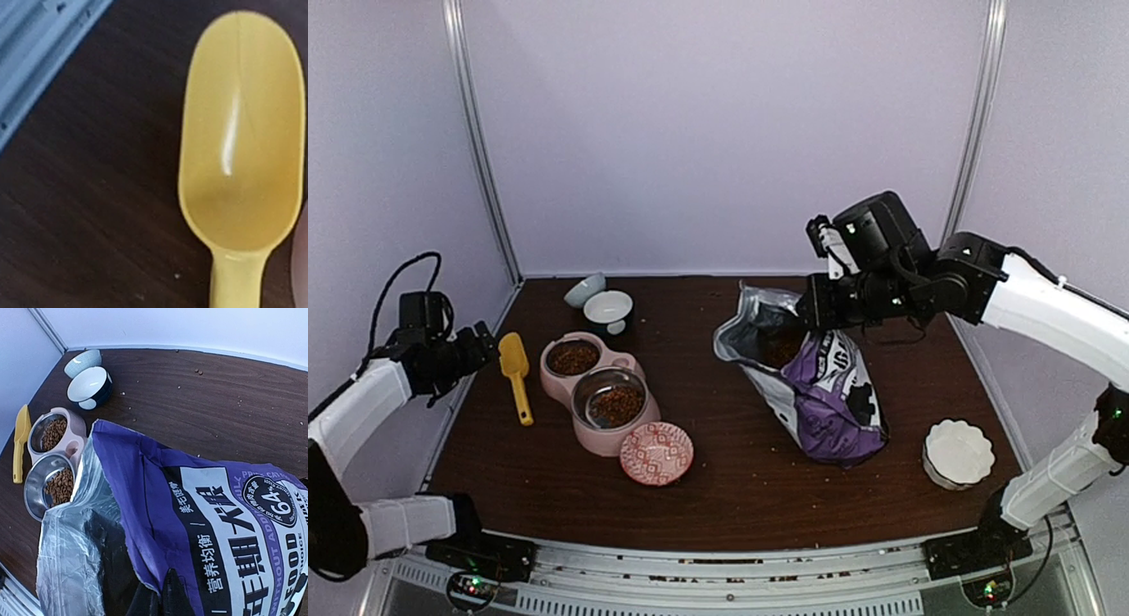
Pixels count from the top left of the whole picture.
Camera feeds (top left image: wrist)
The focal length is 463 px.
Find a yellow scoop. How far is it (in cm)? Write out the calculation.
Location: (242, 138)
Endpoints: (183, 215), (295, 220)
Apparent size = √((295 - 183)² + (220 - 215)²) = 112 px
True size ≈ 5.1 cm
Depth = focal length · true size / apparent size = 463 · 5.1 / 112 = 21.1 cm
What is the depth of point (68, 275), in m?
0.216
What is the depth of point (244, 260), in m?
0.202
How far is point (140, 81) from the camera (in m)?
0.264
